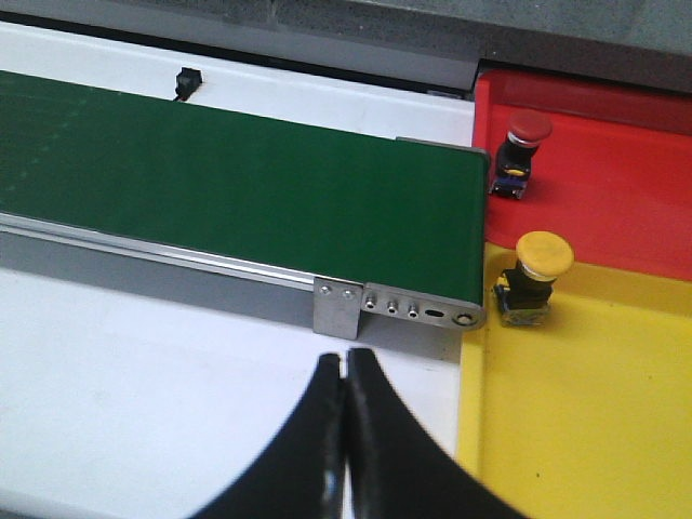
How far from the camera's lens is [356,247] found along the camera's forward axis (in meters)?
0.366

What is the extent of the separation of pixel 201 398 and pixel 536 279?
0.790ft

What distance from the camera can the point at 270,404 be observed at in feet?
1.187

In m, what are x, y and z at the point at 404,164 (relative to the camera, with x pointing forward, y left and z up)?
(0.422, -0.049, 0.065)

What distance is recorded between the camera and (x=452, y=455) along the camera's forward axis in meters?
0.345

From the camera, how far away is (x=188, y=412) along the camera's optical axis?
355mm

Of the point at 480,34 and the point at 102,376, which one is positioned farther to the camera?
the point at 480,34

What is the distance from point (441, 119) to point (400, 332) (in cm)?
27.0

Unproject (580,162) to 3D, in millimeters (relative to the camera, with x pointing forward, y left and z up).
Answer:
(537, -238, 84)

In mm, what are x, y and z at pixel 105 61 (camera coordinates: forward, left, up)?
(606, 268, 210)

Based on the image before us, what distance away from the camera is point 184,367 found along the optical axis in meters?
0.377

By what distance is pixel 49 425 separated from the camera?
34.5 cm

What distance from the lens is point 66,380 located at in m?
0.366

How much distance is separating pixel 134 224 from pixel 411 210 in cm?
19.5

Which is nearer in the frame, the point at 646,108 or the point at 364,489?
the point at 364,489

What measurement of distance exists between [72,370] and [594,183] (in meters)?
0.478

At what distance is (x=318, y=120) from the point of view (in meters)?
0.562

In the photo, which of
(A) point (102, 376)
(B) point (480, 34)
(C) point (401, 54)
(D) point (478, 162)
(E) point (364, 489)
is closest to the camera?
(E) point (364, 489)

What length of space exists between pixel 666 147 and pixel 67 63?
653 mm

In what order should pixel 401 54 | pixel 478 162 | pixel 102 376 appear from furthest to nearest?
pixel 401 54 > pixel 478 162 > pixel 102 376

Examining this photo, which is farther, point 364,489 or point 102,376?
point 102,376

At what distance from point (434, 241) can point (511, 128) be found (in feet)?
0.478

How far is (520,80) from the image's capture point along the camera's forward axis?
56.8 centimetres
